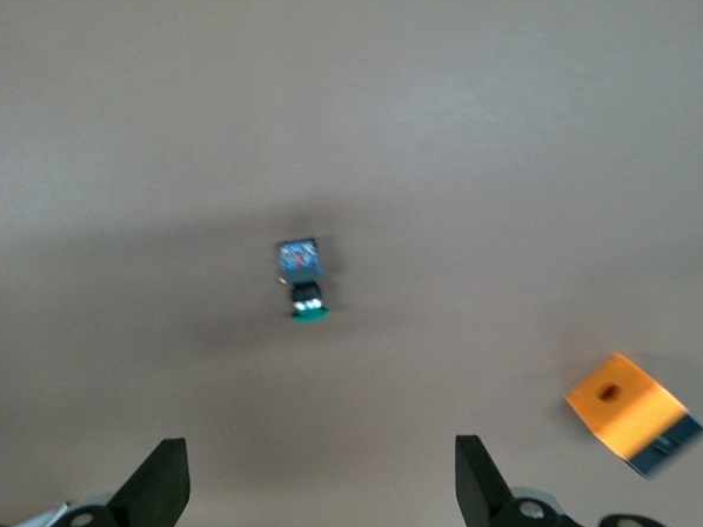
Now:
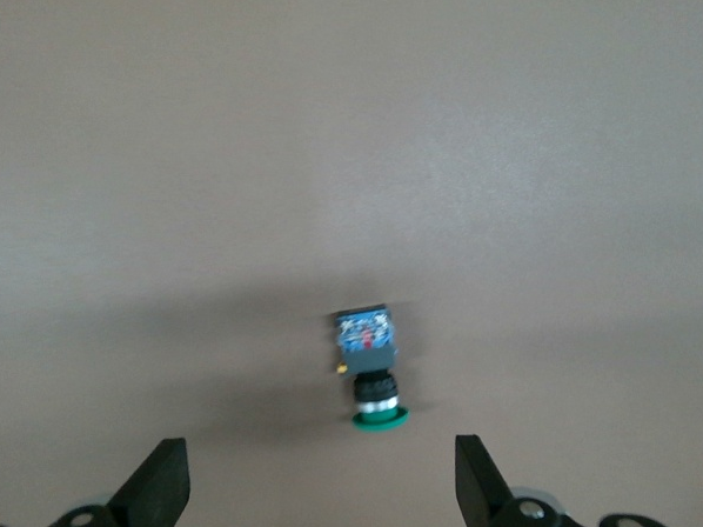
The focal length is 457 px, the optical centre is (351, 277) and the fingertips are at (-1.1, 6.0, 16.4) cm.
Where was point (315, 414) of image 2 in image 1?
[265, 311]
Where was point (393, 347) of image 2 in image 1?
[318, 267]
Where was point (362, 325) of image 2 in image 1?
[296, 252]
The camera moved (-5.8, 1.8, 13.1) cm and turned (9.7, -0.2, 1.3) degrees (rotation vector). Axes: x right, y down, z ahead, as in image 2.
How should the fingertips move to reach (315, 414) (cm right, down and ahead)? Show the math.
Same point in image 1: (265, 311)
Lens distortion: small
Corrected for the turn = (265, 311) rotated by (-9.7, 0.2, -1.3) degrees = (266, 393)
Disparity in x = 266 - 315 = -49 px
Pixels from centre = 266 - 351 = -85 px
Depth = (focal length * move right - pixels from centre * move ahead) / disparity = (457 * (-5.8) - (-85) * 13.1) / (-49) = (-2650.6 - (-1113.5)) / (-49) = -1537.1 / (-49) = 31.4 cm
Right of the camera = (x - centre x) * depth / focal length = (315 - 351) * 31.4 / 457 = -2.5 cm
Down from the camera = (y - centre y) * depth / focal length = (414 - 277) * 31.4 / 457 = 9.4 cm
Offset = (right, down, depth) - fingertips = (-2.5, 9.4, 31.4) - (-1.1, 6.0, 16.4) = (-1.4, 3.4, 15.0) cm
If I closed now, would that point be between the fingertips? no
